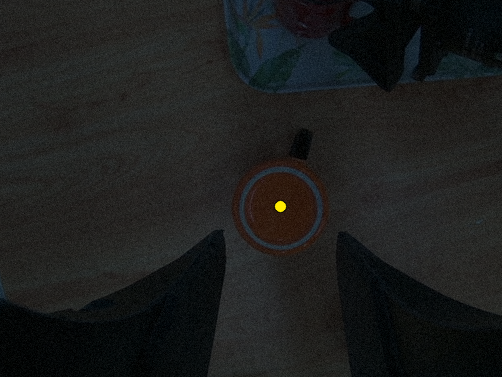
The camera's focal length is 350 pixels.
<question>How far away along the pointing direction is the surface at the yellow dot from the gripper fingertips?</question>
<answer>9.7 cm</answer>
